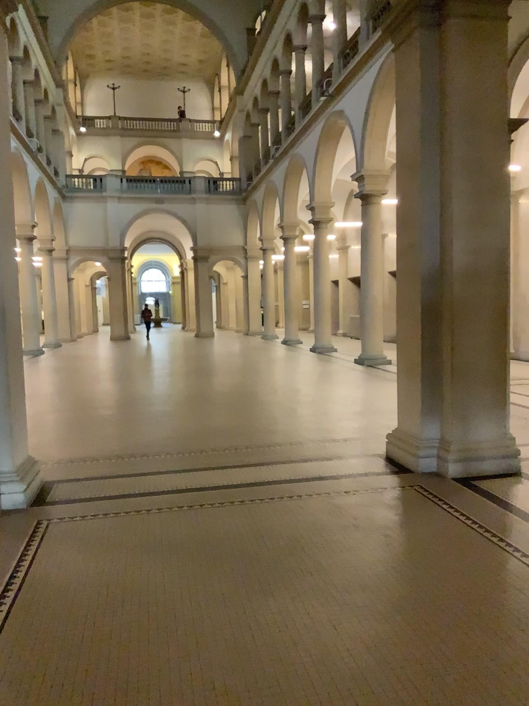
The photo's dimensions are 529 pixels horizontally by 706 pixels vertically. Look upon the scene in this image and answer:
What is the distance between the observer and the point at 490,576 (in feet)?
10.7

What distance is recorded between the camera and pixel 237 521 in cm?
420

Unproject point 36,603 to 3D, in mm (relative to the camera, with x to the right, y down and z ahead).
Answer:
(-1193, 1355, 3072)

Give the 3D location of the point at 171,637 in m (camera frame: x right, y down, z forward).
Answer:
(-0.43, 1.36, 2.74)

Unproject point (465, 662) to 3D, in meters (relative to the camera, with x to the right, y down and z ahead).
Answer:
(0.86, 1.34, 2.49)

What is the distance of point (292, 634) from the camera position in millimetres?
2740

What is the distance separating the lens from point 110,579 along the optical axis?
10.9 ft

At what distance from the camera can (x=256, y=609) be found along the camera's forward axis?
2.97 meters

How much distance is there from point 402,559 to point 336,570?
0.42m

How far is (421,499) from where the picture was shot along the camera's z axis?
452 cm

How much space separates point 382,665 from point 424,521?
171 centimetres

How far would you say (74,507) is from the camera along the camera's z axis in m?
4.46

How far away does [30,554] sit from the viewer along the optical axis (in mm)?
3654

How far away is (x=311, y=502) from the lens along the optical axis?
4551mm
